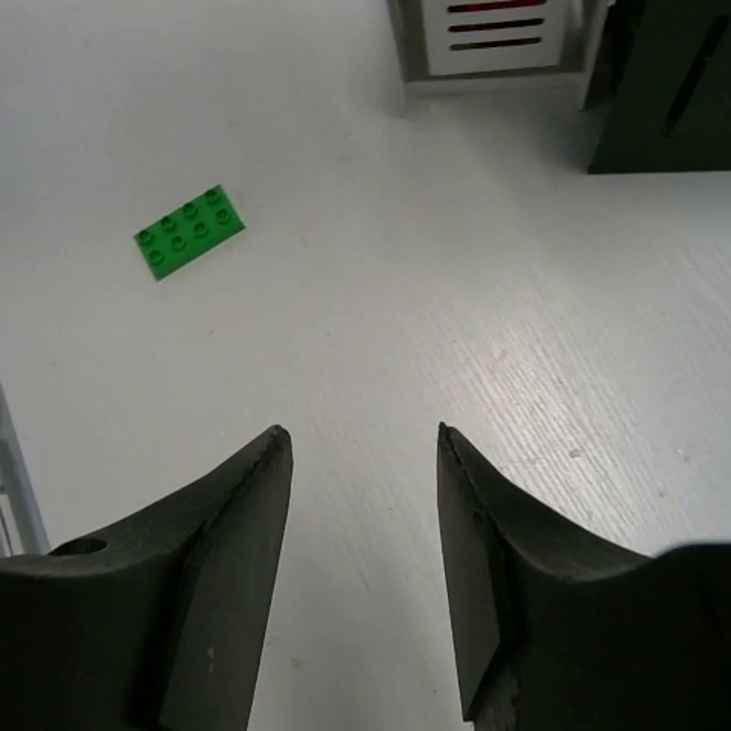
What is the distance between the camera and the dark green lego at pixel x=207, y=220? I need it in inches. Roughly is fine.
15 inches
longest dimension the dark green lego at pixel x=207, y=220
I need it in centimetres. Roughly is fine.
6 centimetres
